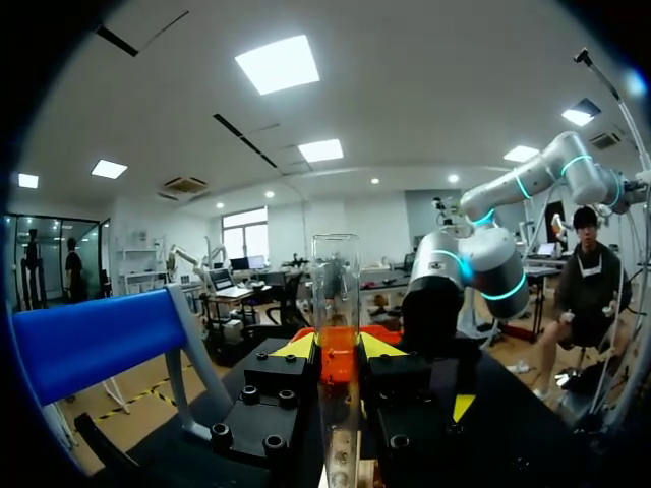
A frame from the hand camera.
The surface at (331, 182) appears at a camera distance of 435 centimetres.
Along the camera's viewing axis, the surface at (447, 161) is 351 centimetres out.
The distance between the lens and the surface at (470, 129) is 227 centimetres.
From the viewpoint of this photo, the surface at (321, 161) is 349 centimetres away.
